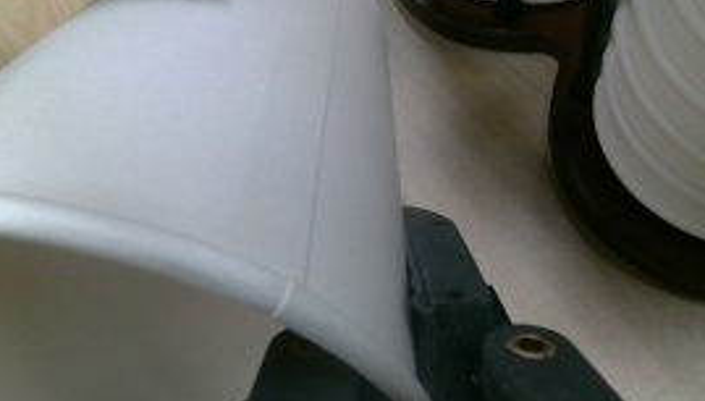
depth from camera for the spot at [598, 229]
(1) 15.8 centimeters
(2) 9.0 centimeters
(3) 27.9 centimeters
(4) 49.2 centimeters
1
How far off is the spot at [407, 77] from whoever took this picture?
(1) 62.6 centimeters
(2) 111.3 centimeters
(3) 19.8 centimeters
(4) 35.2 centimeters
3
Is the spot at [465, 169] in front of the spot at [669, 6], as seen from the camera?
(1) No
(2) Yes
1
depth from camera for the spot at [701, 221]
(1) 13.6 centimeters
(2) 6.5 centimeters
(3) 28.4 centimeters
1
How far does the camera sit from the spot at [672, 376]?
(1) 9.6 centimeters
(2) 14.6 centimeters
2
